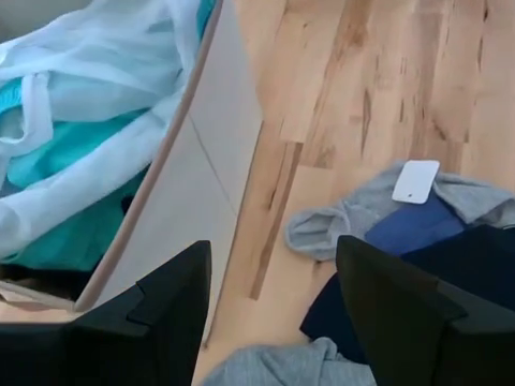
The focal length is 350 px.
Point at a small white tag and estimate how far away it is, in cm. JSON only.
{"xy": [417, 175], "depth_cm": 35.3}
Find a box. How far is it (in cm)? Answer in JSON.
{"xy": [181, 213], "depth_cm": 25.4}
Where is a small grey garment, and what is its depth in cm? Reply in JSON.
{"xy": [485, 204], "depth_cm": 31.1}
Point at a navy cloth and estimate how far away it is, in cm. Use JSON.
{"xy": [494, 262], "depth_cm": 27.9}
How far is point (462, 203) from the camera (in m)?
0.320
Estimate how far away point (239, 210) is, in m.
0.412
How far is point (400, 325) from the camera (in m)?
0.071
